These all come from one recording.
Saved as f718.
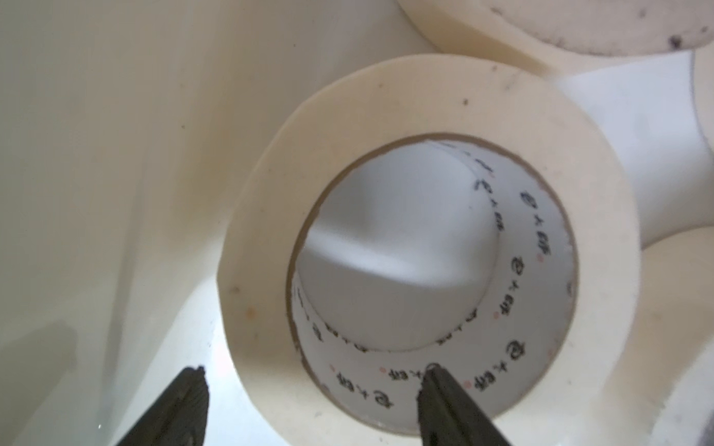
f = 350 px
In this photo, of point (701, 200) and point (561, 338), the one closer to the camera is point (561, 338).
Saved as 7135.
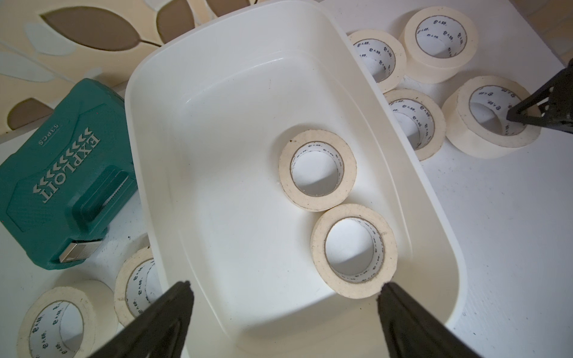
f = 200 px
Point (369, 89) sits 269 mm from the camera.
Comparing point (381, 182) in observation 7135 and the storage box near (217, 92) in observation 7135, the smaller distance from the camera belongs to point (381, 182) in observation 7135.
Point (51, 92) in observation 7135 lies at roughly 381 mm from the camera.
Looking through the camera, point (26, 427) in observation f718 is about 129 mm away.
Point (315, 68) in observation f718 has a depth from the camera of 112 mm.
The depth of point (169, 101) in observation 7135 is 348 mm.
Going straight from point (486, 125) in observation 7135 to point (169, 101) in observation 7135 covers 529 mm.
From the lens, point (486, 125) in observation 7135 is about 326 mm away.
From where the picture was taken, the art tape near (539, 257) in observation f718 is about 115 mm away.
